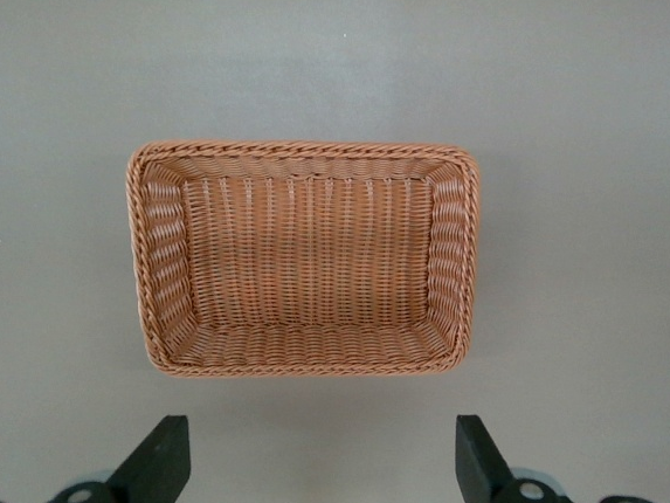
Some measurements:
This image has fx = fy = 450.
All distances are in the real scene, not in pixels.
- Measure the straight-line distance from point <68, 167> to point <46, 80>.
- 88 mm
- How far from the camera would you say point <343, 497> is?
- 589 mm
- distance from camera to point <1, 209>?
- 496 mm
- What depth would a depth sensor at the camera report for point <47, 457>?
- 564 mm
- Depth reading at point <491, 206>?
- 509 mm
